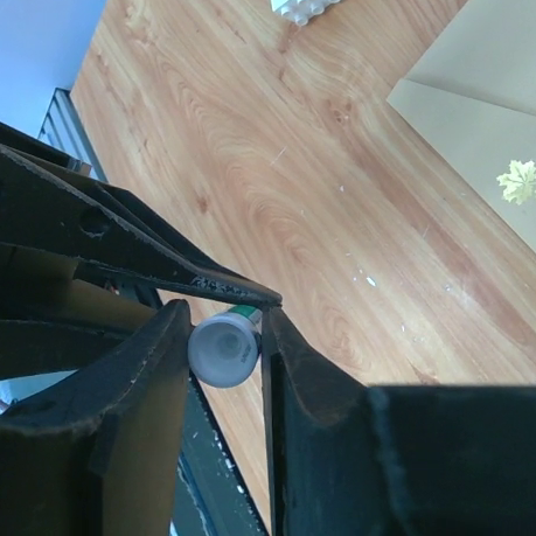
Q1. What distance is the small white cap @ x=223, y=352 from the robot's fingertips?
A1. 1.5 cm

